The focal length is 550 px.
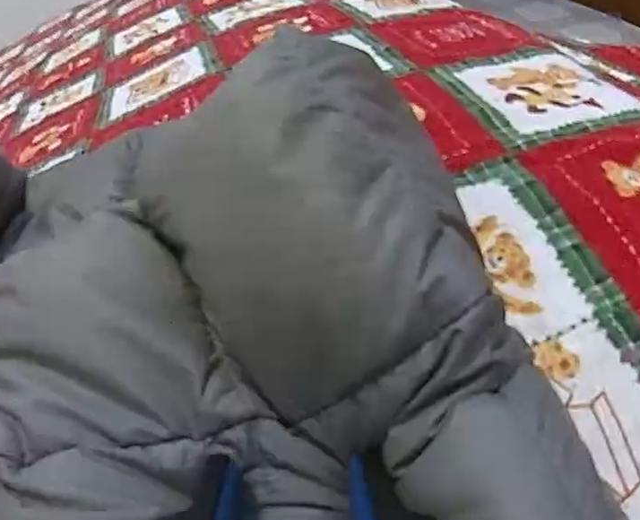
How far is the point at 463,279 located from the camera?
0.104 metres

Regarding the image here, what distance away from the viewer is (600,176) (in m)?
0.164

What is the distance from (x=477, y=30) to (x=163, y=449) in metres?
0.272

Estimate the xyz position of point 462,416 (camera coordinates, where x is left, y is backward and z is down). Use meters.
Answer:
(-0.027, -0.096, 0.028)

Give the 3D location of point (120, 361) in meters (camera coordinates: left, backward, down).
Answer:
(0.044, -0.115, 0.022)

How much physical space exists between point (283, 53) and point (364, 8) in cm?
25.8

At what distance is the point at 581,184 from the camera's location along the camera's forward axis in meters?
0.164

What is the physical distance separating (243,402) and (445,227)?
0.181 ft

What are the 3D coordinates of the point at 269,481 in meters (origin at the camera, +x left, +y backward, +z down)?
(0.010, -0.102, 0.044)

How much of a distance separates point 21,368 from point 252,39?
0.307m

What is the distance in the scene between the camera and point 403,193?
0.366ft

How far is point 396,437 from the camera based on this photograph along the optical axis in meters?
0.099

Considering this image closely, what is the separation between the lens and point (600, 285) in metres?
0.132

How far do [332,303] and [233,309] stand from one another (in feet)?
0.072

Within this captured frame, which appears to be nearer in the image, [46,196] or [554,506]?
[554,506]

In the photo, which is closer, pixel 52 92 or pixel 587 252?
pixel 587 252

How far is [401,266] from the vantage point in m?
0.103

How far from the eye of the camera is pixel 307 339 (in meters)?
0.108

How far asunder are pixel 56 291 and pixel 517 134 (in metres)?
0.164

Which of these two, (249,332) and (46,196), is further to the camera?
(46,196)

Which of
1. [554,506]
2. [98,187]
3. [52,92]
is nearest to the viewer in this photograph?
[554,506]

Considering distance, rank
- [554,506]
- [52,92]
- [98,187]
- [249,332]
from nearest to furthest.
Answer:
[554,506], [249,332], [98,187], [52,92]

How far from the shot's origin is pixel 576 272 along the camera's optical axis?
0.138 m
